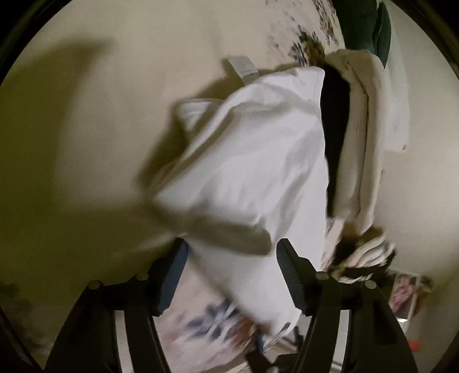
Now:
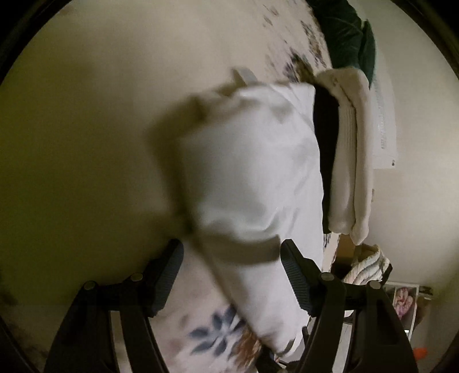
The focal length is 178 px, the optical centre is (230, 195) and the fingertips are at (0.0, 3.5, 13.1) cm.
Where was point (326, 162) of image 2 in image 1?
[334, 143]
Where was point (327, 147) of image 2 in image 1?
[335, 130]
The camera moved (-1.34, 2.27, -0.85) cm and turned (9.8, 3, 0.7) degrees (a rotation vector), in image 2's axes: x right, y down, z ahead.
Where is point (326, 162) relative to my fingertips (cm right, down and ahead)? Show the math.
In image 1: (334, 143)
Lens distortion: too large to triangulate
Depth by eye ≈ 29.7 cm
Right of the camera ≈ 18.1 cm
Down from the camera ≈ -6.3 cm
Offset = (right, down, depth) − fingertips = (18.1, -6.3, 29.7) − (0.0, 3.5, 13.1) = (18.1, -9.8, 16.6) cm
Would the fingertips close on that exact spot? no
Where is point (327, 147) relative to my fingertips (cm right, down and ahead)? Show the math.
In image 1: (335, 130)
Lens distortion: too large to triangulate
Depth by eye ≈ 28.5 cm
Right of the camera ≈ 18.0 cm
Down from the camera ≈ -9.0 cm
Offset = (right, down, depth) − fingertips = (18.0, -9.0, 28.5) − (0.0, 3.5, 13.1) = (18.0, -12.5, 15.4) cm
Would the fingertips close on that exact spot? no
